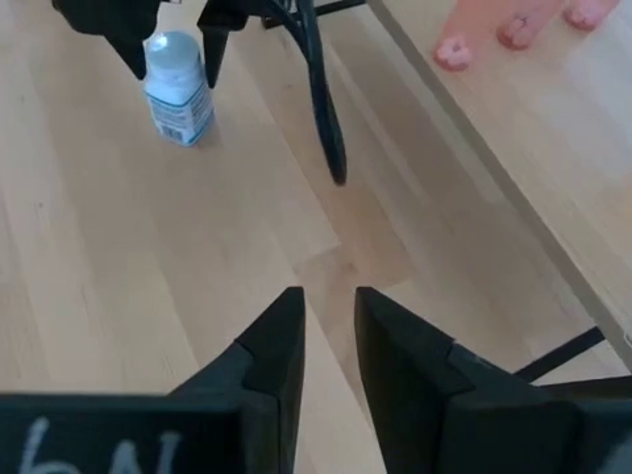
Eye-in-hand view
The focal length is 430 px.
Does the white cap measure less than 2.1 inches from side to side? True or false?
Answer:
True
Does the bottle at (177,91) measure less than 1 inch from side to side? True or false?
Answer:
False
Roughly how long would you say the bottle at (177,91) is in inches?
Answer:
Around 3.6 inches, longest side.
